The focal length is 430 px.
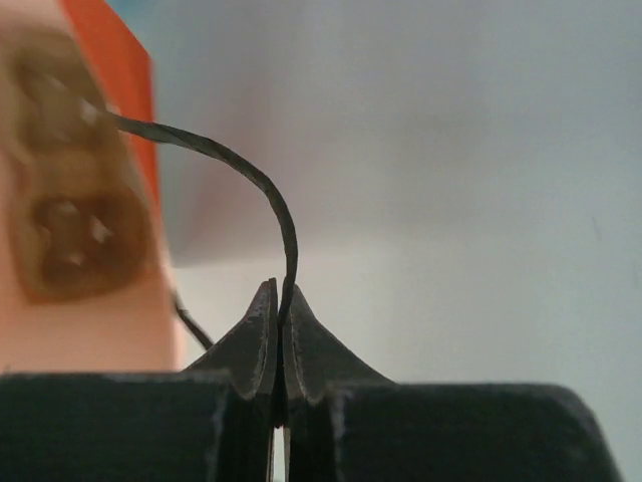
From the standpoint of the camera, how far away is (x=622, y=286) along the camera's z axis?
0.297 metres

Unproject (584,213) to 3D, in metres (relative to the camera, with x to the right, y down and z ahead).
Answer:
(0.179, -0.019, 0.309)

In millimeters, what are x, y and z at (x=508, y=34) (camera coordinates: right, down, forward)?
(141, -156, 339)

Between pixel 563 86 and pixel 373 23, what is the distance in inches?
6.36

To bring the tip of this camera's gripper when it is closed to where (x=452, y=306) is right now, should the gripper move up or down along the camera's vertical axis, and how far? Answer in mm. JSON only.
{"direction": "down", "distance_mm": 33}

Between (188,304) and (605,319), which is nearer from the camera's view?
(605,319)

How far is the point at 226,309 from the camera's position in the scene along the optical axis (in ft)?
1.348

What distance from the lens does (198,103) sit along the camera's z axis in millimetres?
449

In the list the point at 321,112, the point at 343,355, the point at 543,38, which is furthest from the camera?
the point at 321,112

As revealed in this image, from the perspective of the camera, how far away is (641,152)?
0.301m

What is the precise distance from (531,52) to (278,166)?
220 millimetres

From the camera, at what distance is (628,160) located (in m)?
0.303

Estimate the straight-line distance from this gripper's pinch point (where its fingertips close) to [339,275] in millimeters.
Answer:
225

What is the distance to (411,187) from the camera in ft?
1.165

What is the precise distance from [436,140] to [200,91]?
0.253m

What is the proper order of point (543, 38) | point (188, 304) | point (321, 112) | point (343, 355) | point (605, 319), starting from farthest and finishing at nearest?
point (188, 304) → point (321, 112) → point (543, 38) → point (605, 319) → point (343, 355)

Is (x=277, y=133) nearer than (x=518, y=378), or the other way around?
(x=518, y=378)

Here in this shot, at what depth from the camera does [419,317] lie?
0.343 meters

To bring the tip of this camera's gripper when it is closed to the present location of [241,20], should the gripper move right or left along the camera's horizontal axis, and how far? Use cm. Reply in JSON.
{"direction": "left", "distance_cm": 6.8}

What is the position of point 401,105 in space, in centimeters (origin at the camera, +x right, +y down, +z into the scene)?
(6.6, -11.2, 36.5)

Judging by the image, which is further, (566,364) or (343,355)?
(566,364)

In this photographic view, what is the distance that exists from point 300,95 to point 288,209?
107mm

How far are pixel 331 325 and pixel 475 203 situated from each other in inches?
5.94

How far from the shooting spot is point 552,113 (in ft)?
1.058

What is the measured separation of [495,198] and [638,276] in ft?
0.330

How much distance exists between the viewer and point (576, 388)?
11.87 inches

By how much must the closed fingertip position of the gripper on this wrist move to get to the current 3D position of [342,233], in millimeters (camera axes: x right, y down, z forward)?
(32, -23, 225)
